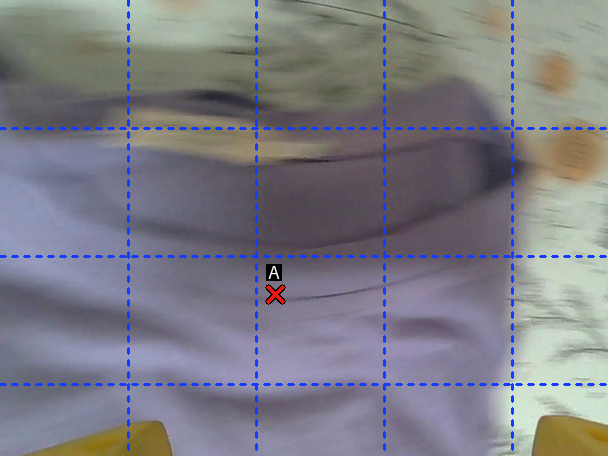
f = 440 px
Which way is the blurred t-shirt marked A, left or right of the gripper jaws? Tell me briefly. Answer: Left!
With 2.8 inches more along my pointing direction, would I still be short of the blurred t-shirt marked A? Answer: yes
